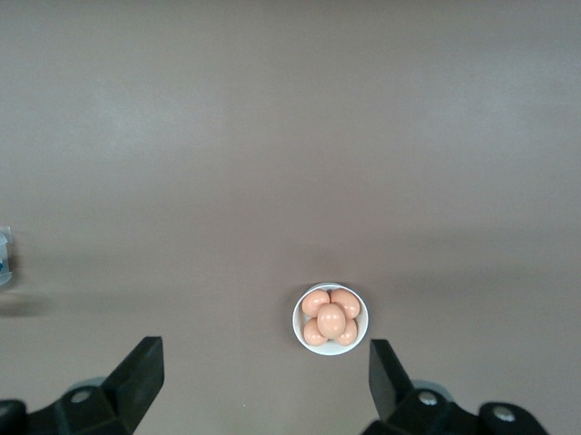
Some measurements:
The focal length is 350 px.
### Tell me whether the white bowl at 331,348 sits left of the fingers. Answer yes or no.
no

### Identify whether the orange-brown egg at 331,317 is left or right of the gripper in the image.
right

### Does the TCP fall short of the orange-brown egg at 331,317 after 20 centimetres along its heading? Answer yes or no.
yes

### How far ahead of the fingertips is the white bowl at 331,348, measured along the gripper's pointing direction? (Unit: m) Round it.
approx. 0.38 metres

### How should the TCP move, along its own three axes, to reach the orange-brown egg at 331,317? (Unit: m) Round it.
right by 0.07 metres, down by 0.13 metres and forward by 0.34 metres

